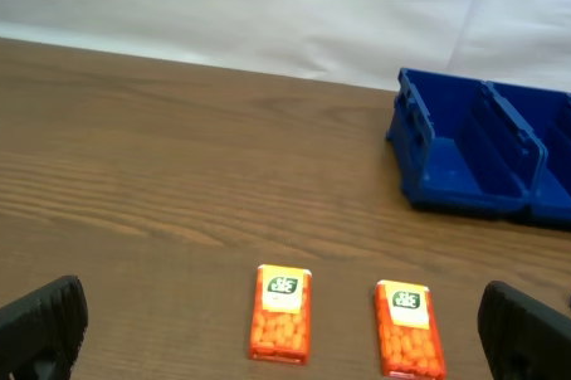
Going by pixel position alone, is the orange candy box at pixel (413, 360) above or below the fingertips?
below
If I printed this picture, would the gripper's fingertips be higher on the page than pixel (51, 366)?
yes
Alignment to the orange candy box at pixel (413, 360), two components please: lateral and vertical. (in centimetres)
right: 7.9 and down: 15.1
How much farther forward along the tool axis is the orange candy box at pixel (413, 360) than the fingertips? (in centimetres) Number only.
10.2
